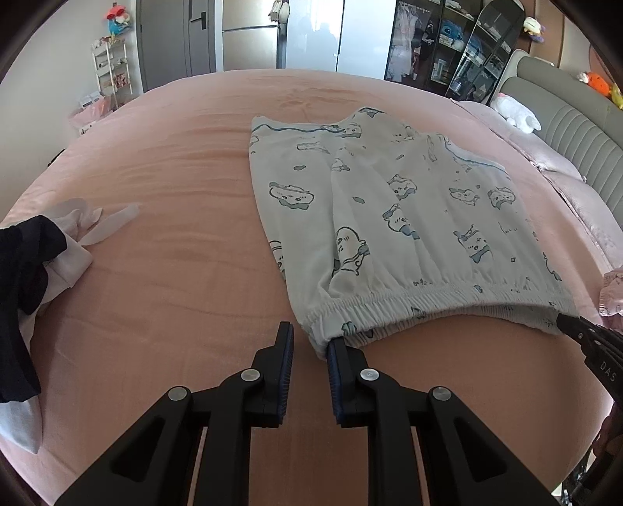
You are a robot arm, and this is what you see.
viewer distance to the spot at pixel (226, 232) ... 0.19 meters
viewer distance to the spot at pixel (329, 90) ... 0.53 meters
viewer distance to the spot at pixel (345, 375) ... 0.08 meters
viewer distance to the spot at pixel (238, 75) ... 0.67 meters
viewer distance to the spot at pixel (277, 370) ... 0.08 meters
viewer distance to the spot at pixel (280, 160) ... 0.25 meters
